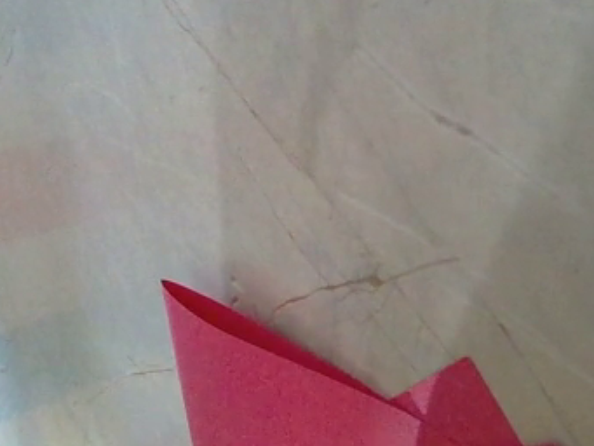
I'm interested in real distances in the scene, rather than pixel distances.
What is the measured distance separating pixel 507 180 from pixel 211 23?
51 millimetres

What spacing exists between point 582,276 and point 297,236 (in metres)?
0.04

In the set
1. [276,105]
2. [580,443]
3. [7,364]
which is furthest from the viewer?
[7,364]

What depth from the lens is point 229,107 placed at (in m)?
0.10

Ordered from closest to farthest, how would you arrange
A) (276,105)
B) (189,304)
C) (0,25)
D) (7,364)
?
(276,105) → (189,304) → (0,25) → (7,364)

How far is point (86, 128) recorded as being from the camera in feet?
0.48

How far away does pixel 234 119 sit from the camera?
9.8 cm

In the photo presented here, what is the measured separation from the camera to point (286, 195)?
0.09 m

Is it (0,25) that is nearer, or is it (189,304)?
(189,304)

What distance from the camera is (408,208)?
0.07m

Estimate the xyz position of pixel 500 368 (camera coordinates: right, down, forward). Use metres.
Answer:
(0.021, 0.015, 0.069)

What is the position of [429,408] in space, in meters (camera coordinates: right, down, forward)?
(0.016, 0.022, 0.079)

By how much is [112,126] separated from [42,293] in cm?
10.2

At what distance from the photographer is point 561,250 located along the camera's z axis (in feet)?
0.19

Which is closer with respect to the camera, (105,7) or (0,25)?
(105,7)

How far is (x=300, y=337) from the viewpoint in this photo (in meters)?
0.10

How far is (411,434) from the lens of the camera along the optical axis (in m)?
0.08

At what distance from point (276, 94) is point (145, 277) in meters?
0.07

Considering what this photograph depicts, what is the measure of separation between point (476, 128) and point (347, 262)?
0.092 feet

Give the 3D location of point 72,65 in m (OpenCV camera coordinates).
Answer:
(-0.043, -0.030, 0.142)

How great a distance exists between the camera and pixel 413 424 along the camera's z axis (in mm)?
81

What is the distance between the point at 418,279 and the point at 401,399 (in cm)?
1.7

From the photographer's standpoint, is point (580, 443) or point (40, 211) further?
point (40, 211)
